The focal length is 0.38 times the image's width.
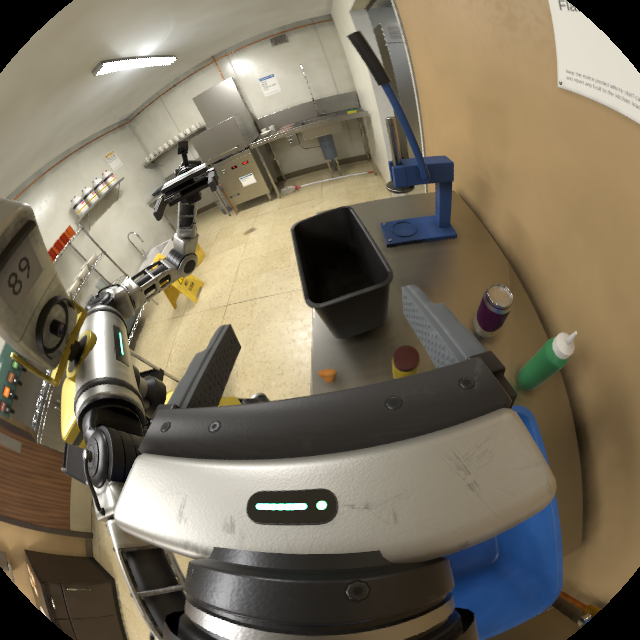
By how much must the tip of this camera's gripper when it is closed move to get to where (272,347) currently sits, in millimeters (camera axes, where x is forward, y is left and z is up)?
(1574, 340, -199)

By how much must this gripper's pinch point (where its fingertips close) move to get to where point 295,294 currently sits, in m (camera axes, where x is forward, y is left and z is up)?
(1.799, 0.195, 0.205)

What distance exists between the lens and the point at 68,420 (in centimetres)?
24.5

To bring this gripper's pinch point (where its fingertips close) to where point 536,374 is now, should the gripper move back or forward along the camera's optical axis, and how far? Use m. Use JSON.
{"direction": "forward", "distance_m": 0.160}

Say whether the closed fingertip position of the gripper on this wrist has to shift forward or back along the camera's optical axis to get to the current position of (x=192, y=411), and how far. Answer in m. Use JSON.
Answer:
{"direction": "back", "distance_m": 0.084}

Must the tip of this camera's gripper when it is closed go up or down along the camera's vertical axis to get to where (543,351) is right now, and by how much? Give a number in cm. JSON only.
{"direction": "down", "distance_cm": 5.4}

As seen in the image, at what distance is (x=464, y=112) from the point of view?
47.6cm

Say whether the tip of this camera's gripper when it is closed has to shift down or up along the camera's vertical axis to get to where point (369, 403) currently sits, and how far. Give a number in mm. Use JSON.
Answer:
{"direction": "down", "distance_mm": 22}

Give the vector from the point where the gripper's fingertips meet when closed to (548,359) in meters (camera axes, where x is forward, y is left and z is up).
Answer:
(0.120, -0.379, -0.066)

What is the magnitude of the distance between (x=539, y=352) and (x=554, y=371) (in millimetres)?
46

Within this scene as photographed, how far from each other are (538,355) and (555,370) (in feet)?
0.146

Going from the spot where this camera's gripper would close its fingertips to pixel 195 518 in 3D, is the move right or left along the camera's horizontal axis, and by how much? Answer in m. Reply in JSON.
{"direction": "left", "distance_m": 0.025}

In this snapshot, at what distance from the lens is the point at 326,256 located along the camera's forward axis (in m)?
0.706

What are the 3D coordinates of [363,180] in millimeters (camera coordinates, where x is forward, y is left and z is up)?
(2783, -567, 1818)

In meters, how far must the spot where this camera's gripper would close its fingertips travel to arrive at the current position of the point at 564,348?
0.398

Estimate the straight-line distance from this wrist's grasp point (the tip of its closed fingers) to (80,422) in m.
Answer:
0.376

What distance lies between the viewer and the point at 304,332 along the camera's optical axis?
5.639 ft

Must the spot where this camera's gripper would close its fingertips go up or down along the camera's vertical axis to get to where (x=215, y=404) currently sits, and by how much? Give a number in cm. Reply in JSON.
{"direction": "down", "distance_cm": 4.5}

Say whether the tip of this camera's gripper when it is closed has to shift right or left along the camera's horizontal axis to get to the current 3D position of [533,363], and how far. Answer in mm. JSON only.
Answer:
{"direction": "right", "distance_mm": 393}

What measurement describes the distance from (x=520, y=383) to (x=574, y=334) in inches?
7.26
